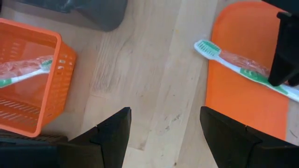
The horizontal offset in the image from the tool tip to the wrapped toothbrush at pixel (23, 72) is 167 mm to the left.
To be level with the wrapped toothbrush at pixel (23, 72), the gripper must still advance 82 mm.
